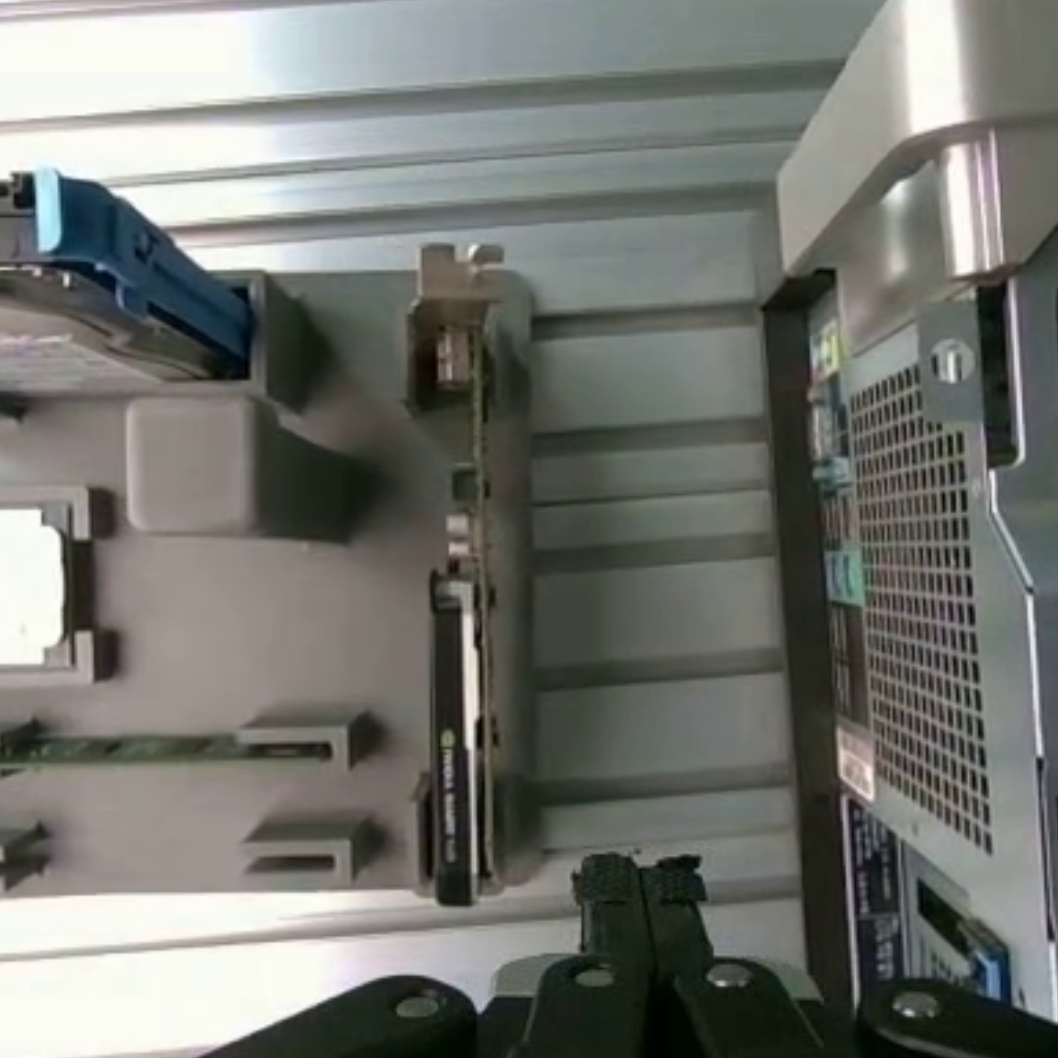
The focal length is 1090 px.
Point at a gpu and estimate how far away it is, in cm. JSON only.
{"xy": [458, 723], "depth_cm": 29.1}
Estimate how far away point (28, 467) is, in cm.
36.2
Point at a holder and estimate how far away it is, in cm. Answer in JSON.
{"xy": [196, 640], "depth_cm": 36.5}
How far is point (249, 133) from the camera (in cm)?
36.9
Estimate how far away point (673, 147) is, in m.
0.37
